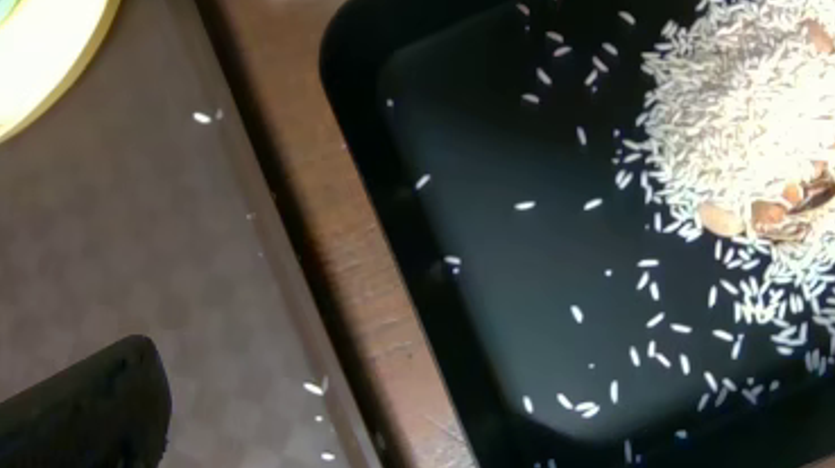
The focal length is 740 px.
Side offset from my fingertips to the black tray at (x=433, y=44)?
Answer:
left by 0.031 m
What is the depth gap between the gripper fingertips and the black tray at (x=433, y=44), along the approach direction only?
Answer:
0.191 m
